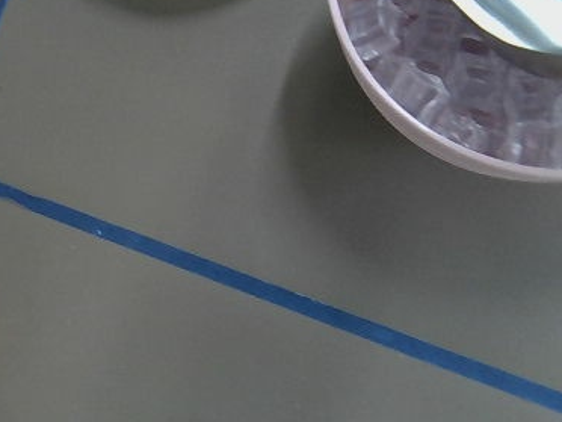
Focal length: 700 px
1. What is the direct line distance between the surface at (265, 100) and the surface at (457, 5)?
~12.3 cm
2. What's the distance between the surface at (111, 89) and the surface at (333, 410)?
22.5 cm
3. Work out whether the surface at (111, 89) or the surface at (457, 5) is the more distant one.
I'd go with the surface at (111, 89).
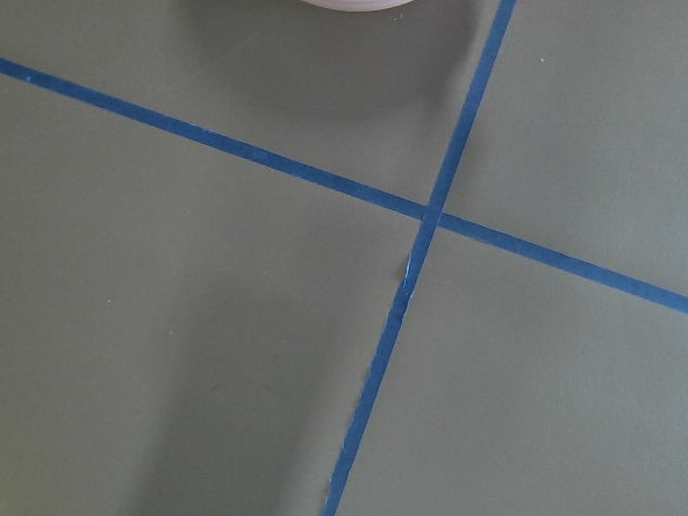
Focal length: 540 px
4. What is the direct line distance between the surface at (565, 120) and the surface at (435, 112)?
~8.7 cm
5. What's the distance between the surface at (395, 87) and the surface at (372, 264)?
12.0 cm
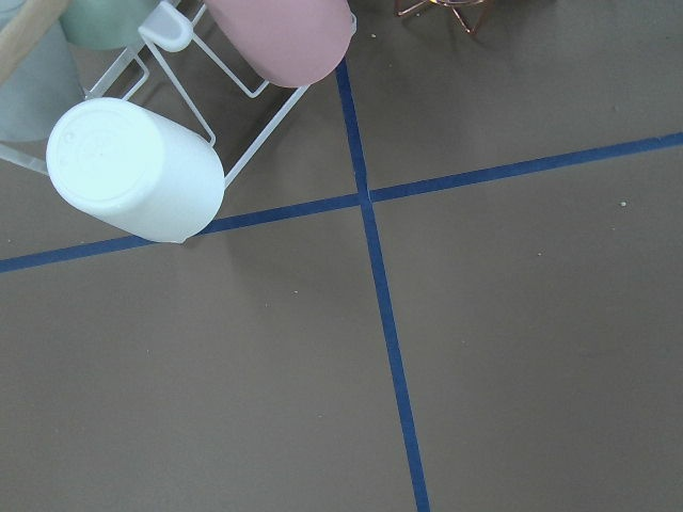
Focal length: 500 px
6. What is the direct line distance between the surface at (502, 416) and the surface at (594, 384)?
~7.6 cm
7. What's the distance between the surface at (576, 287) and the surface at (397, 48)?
23.6 cm
